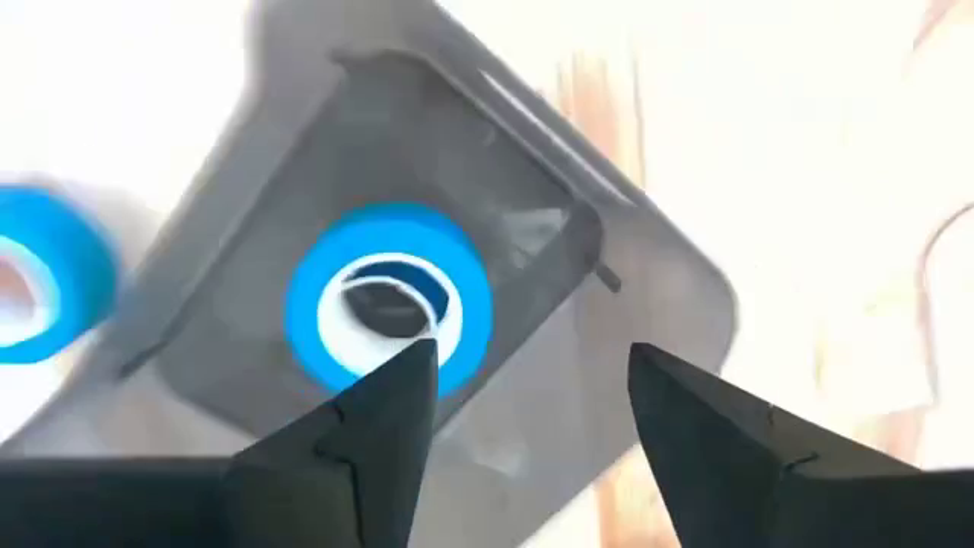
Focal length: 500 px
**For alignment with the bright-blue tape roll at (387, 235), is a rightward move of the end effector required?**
no

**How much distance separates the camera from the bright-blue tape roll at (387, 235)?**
approximately 140 mm

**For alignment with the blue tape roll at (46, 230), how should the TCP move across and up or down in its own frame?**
left: 161 mm; up: 13 mm

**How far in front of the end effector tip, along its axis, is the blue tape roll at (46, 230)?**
approximately 66 mm

